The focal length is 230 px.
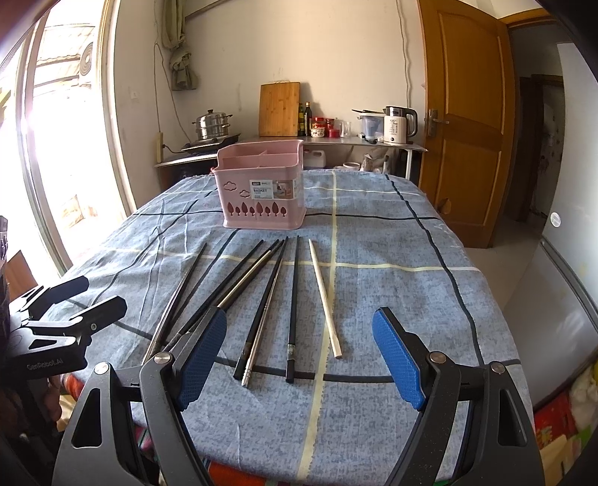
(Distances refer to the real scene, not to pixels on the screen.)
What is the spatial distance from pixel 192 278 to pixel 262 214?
16.6cm

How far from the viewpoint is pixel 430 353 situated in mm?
71

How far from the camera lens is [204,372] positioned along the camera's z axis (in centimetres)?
7.7

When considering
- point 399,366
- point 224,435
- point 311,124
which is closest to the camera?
point 399,366

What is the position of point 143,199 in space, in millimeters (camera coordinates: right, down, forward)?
(-1121, -325, 1376)

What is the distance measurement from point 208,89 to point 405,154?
1.66 meters

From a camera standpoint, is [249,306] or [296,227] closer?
[249,306]

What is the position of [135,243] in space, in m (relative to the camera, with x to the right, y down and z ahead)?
(-0.330, -0.003, 0.384)

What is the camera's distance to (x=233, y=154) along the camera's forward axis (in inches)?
16.67

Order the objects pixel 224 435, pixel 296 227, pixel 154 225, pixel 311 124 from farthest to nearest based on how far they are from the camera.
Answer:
pixel 311 124, pixel 154 225, pixel 296 227, pixel 224 435

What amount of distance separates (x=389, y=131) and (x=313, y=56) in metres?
0.86

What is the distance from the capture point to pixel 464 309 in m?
0.21

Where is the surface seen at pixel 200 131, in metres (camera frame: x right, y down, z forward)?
(-0.706, -0.806, 1.422)

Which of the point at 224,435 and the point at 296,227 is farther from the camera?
the point at 296,227

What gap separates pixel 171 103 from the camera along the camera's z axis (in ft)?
4.58

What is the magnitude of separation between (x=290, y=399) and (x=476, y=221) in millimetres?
1884

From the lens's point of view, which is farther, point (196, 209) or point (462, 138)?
point (462, 138)

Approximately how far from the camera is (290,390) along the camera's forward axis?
0.530 feet

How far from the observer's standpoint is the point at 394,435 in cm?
11.7

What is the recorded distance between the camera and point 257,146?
0.42 metres

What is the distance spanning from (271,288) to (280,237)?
119 millimetres

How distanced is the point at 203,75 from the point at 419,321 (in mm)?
2151

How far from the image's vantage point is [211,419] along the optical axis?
0.442ft
